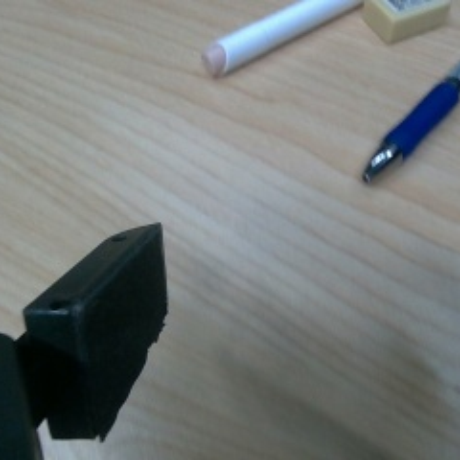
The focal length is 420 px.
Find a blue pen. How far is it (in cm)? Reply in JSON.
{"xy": [399, 148], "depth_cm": 14.8}
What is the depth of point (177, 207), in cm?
14.5
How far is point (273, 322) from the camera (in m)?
0.125
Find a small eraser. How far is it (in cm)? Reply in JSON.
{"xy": [399, 20], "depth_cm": 18.0}
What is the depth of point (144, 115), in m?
0.167
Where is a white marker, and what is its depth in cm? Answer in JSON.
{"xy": [240, 46], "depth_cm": 17.3}
